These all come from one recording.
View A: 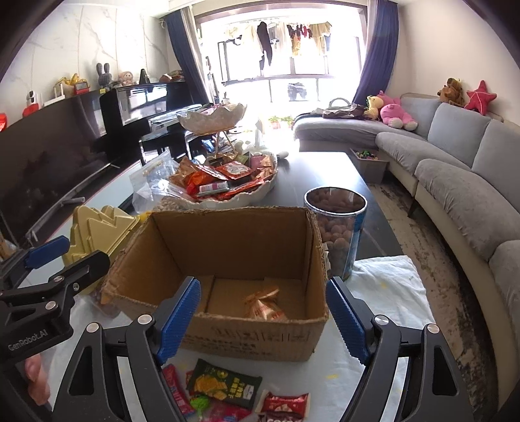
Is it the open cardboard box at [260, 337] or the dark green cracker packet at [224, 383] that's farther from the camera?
dark green cracker packet
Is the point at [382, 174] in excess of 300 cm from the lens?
No
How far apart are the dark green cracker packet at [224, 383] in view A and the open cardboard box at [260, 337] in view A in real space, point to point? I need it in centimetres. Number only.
11.5
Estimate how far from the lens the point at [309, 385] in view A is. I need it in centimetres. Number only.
18.8
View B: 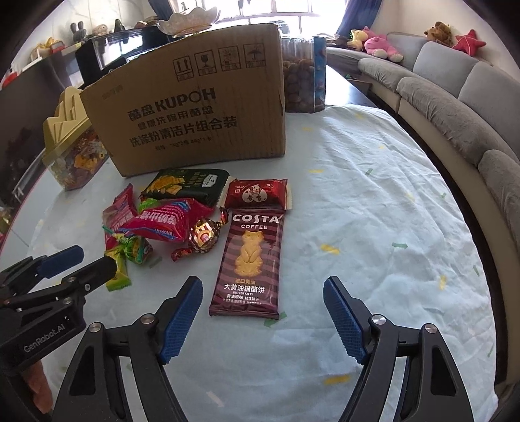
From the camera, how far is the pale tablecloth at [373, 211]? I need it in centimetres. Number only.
16.2
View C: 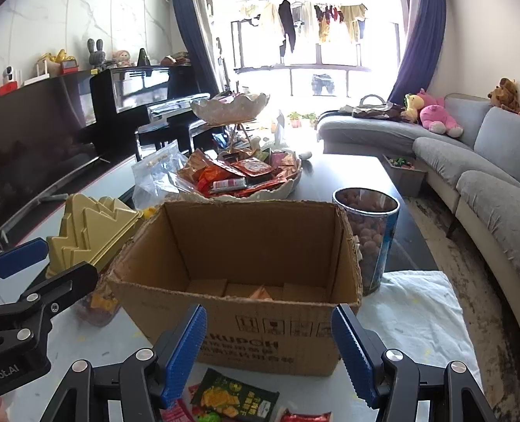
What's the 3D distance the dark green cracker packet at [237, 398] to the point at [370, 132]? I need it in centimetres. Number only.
177.7
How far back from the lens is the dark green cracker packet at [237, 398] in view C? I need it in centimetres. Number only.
19.3
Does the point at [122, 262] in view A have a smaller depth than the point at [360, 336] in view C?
No
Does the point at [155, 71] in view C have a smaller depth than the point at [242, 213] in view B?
No
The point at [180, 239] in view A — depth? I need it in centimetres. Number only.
28.8
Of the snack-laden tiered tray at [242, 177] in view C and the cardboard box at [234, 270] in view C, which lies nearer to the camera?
cardboard box
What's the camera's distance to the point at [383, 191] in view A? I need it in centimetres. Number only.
131.6
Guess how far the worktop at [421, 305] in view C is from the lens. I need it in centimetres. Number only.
28.0
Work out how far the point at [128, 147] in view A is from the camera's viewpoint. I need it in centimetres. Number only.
133.0
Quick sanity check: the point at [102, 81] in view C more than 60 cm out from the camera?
Yes
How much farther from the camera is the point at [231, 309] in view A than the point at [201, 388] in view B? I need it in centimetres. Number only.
20.0
